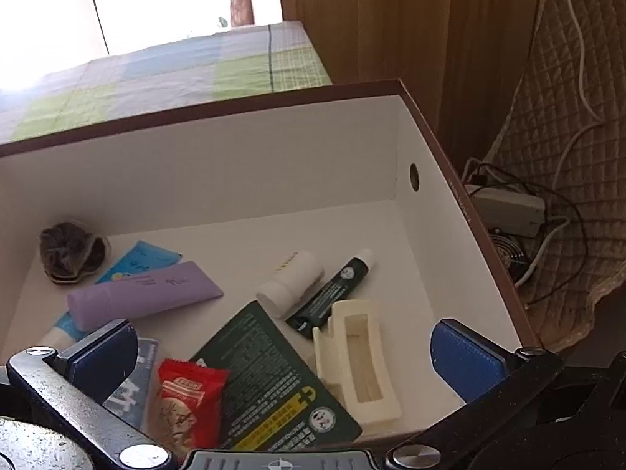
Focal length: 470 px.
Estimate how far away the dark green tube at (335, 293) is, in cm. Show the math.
Real size ≈ 7.1 cm
Edges: (296, 331), (367, 264)
Size in the image = √((367 - 296)² + (331 - 264)²) = 98 px
Distance from the camera = focal length × real size / size in the image = 470 × 7.1 / 98 = 34.1 cm
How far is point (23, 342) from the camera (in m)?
0.33
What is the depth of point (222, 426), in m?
0.25
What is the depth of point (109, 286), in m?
0.30
